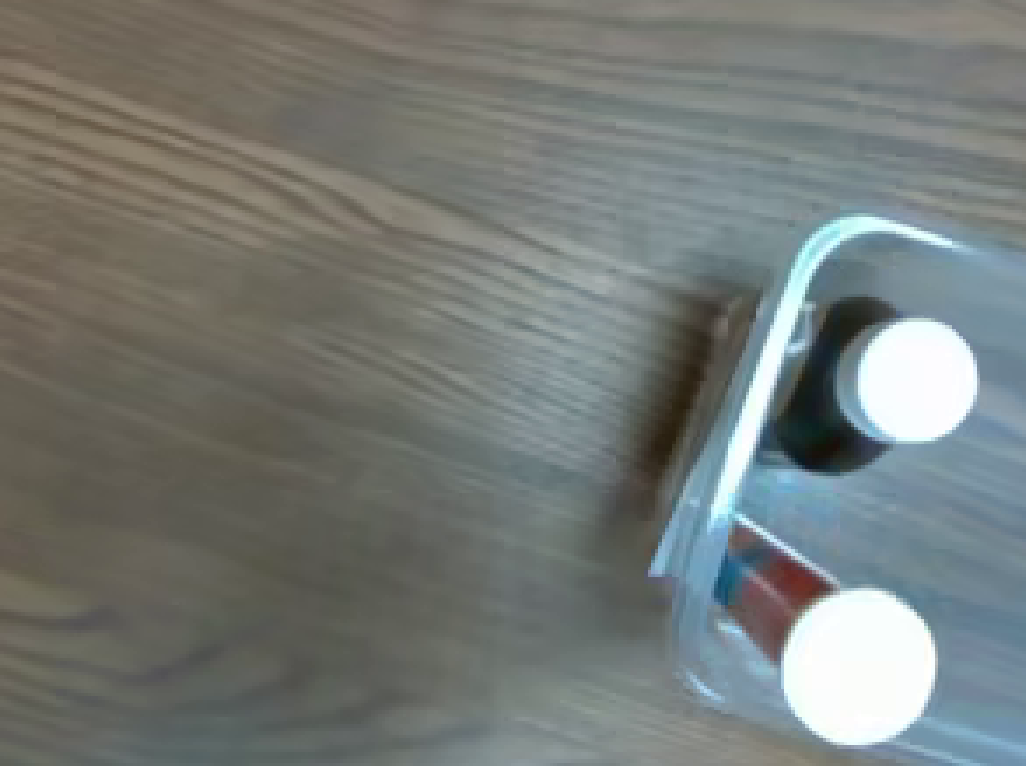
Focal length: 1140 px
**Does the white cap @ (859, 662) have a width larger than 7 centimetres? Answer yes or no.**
No.

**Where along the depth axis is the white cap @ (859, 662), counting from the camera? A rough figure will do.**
Around 25 centimetres.

